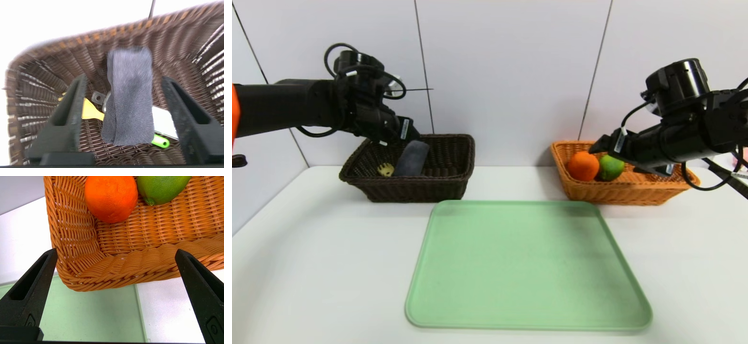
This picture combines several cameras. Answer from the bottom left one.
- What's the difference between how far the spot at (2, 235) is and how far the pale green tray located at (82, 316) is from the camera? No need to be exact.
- 7 centimetres
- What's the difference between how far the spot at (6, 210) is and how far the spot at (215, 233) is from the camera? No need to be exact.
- 11 centimetres
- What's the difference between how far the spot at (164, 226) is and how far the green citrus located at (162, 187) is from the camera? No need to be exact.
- 4 centimetres
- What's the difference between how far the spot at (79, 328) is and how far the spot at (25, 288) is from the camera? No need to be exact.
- 19 centimetres
